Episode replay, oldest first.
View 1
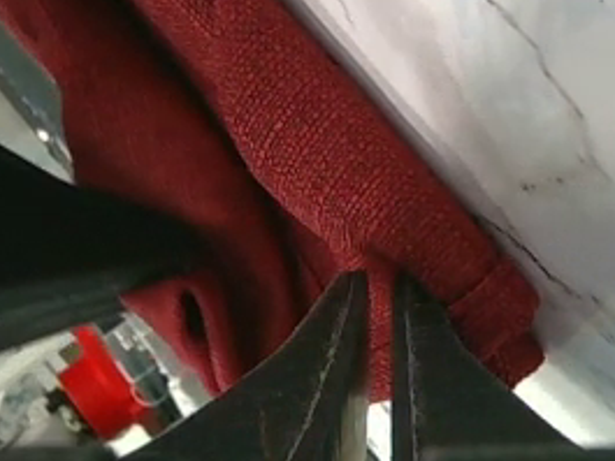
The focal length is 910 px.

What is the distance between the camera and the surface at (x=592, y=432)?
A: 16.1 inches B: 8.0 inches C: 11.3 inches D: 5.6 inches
D
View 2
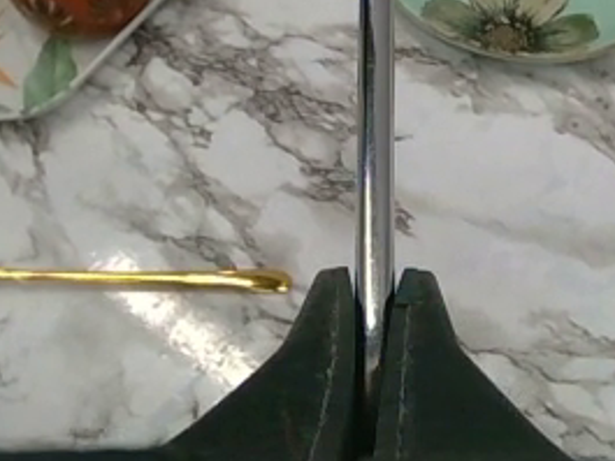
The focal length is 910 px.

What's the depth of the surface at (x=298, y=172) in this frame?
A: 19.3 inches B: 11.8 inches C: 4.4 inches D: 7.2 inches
A
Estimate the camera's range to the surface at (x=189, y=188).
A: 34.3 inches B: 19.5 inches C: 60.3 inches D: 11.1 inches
B
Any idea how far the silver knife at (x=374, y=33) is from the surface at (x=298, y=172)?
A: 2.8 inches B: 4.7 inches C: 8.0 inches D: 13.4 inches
D
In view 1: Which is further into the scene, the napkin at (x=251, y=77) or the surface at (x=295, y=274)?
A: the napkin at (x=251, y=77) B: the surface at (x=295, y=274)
B
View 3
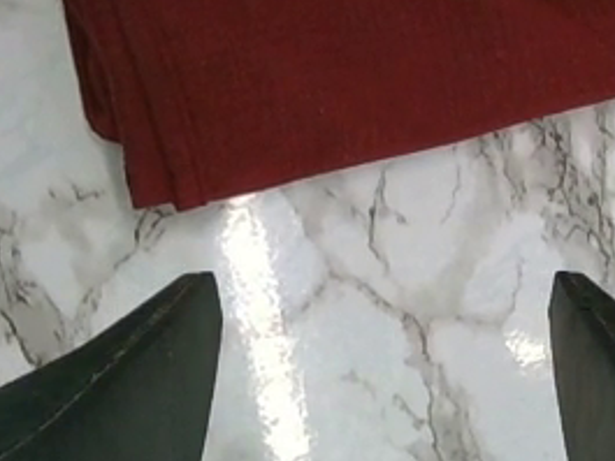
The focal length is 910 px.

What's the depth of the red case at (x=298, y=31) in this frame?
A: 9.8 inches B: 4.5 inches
A
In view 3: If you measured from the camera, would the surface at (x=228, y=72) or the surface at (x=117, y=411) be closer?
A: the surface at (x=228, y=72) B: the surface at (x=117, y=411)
B
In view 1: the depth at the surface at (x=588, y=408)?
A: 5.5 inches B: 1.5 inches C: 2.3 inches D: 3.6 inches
A
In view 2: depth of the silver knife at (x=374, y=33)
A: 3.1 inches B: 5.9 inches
B
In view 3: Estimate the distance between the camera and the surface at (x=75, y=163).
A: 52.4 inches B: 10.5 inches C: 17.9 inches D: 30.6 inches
B
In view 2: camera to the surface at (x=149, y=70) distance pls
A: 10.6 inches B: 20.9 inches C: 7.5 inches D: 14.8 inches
B
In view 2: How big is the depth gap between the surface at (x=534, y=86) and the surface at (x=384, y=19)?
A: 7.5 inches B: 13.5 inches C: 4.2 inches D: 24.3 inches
B
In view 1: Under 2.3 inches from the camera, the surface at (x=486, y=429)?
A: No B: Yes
A
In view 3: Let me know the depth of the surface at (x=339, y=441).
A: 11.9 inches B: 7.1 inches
A
